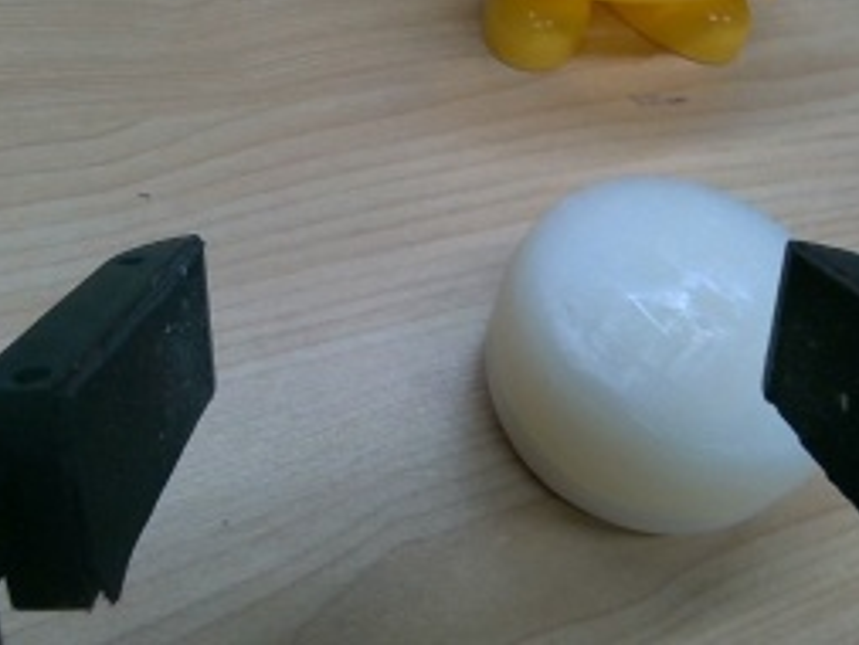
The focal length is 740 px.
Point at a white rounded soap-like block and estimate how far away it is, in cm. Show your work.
Pixel: (629, 327)
Edges: (622, 182), (662, 529)
Span in the image = sqrt((662 - 622)**2 + (529 - 182)**2) = 349 px
True span ~ 6.5 cm
Depth = focal length * true span / span in the image = 740 * 6.5 / 349 = 13.8 cm
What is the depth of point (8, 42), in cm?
20.3
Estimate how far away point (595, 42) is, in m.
0.238
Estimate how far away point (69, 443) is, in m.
0.063
